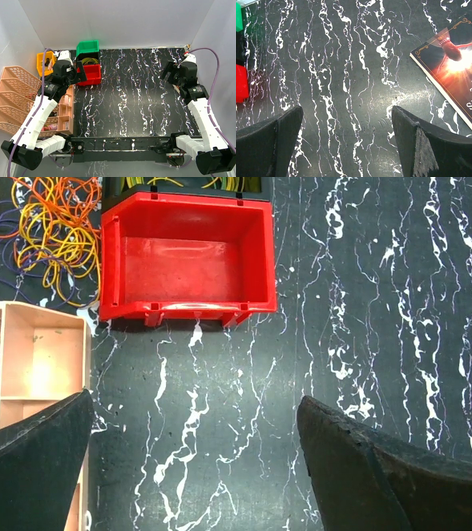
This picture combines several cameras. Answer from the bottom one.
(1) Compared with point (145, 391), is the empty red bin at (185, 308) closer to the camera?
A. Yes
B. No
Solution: A
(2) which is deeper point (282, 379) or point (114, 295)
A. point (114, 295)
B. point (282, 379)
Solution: B
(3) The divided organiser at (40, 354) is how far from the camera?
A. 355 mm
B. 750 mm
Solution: A
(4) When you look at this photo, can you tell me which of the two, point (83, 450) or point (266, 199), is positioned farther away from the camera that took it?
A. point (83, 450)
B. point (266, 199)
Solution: B
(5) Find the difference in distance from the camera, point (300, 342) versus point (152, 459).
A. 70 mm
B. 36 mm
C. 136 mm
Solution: A
